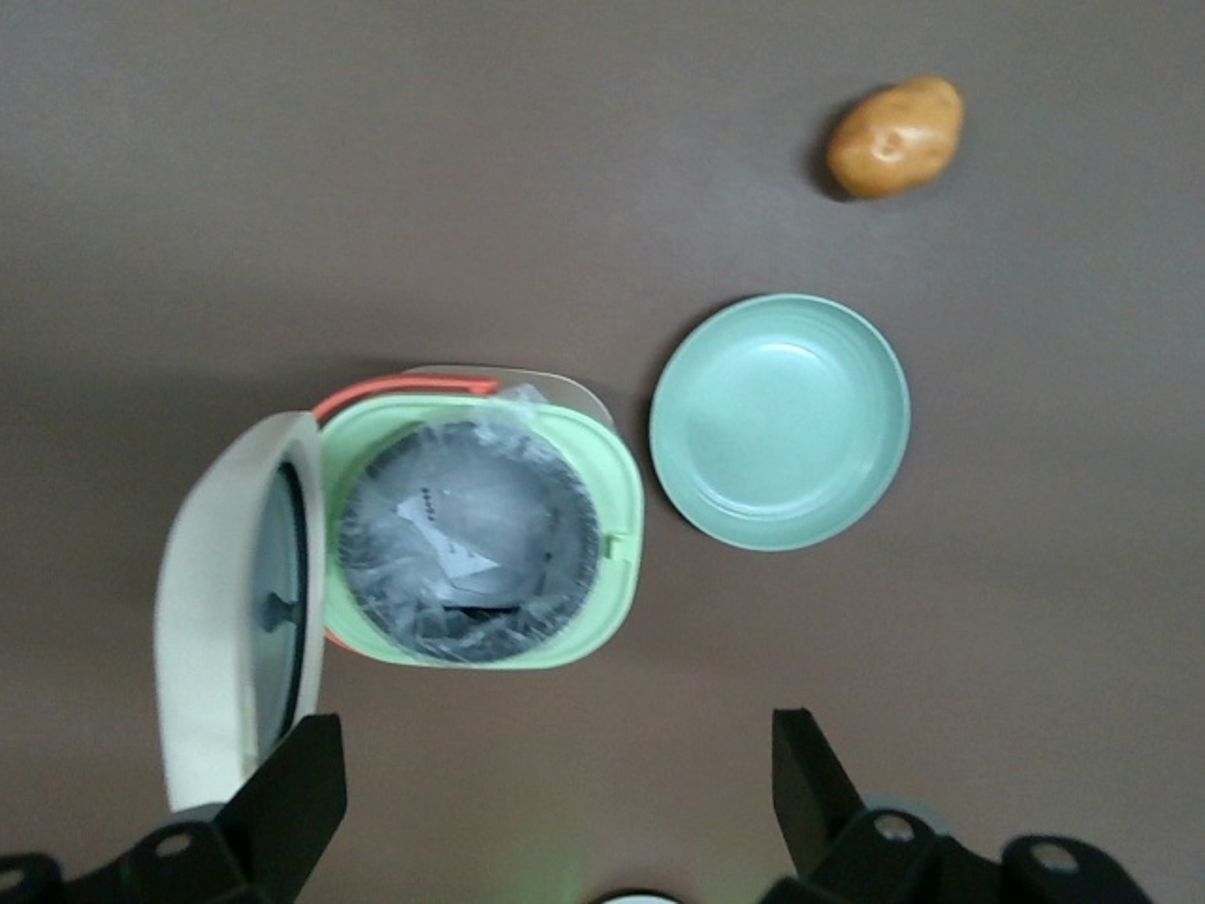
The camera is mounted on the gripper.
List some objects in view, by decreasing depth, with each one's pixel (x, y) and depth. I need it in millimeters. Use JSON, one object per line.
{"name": "turquoise plate", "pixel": [780, 420], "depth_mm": 567}
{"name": "brown potato", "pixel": [902, 136], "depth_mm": 471}
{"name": "clear plastic bag", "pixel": [467, 539], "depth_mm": 382}

